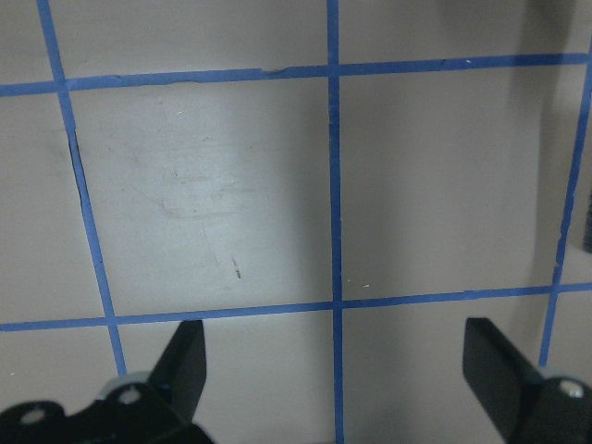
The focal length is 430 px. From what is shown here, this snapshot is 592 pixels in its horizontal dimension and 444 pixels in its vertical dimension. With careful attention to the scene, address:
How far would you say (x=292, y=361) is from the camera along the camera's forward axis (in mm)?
487

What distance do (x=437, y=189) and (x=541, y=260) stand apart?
0.146 metres

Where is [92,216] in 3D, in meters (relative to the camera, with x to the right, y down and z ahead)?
(-0.205, -0.004, 0.420)

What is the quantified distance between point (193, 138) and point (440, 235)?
265 millimetres

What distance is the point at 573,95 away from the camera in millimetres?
409

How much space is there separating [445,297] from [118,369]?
0.368m

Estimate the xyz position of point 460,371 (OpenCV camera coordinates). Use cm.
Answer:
(18.3, 17.6, 50.5)

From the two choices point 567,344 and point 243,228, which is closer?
point 243,228

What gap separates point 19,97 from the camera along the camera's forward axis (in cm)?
38.1

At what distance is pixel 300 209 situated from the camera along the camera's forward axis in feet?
1.411

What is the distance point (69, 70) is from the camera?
0.377m

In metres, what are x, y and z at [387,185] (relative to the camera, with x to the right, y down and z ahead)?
(0.082, -0.035, 0.427)

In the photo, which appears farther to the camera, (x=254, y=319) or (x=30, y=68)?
(x=254, y=319)

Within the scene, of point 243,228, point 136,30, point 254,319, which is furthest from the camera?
point 254,319

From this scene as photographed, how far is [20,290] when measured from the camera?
0.440 metres

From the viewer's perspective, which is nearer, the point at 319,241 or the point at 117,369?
the point at 319,241

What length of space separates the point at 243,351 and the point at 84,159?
256mm

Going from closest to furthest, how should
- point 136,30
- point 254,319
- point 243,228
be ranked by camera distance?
point 136,30, point 243,228, point 254,319

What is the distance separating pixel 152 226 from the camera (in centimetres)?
42.6

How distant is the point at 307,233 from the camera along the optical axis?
0.439 metres

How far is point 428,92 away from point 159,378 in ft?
1.206

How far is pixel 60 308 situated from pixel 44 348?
2.13 inches

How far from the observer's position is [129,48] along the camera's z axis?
37.4cm
